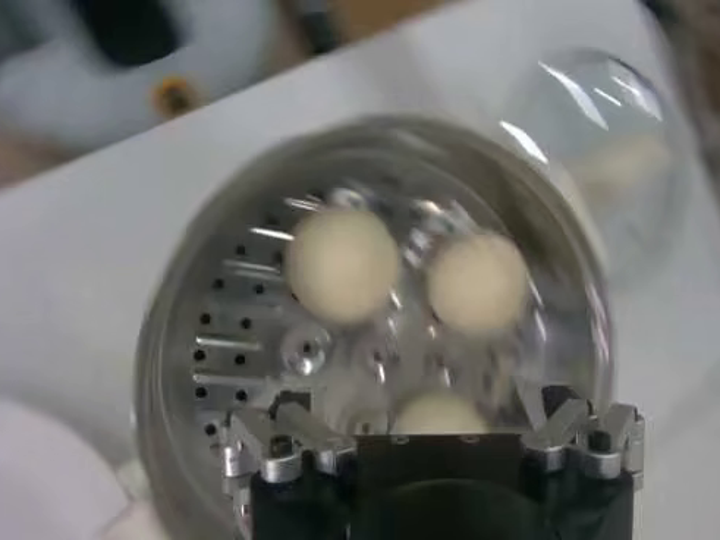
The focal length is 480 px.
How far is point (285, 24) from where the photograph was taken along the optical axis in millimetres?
1247

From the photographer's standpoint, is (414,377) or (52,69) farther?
(52,69)

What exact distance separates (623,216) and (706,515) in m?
0.357

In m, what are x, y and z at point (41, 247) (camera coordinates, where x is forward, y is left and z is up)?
(0.412, 0.257, 0.018)

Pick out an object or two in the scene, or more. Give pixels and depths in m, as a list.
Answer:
- baozi (343,261): 0.294 m
- steamer (169,317): 0.290 m

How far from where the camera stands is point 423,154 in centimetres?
32.8

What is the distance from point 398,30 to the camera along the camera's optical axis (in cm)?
50.2

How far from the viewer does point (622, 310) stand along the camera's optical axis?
58.8 centimetres

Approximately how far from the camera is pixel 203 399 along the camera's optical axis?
1.002 feet

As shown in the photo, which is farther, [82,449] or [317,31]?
[317,31]

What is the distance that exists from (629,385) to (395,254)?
45.7cm

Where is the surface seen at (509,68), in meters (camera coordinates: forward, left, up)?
(0.539, -0.170, 0.229)

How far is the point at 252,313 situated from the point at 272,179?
0.085 meters

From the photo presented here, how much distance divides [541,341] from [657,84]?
45.8cm

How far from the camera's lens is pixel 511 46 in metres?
0.540

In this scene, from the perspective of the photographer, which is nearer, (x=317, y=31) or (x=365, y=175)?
(x=365, y=175)

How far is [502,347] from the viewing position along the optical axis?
1.192ft

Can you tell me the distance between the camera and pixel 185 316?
0.301 m
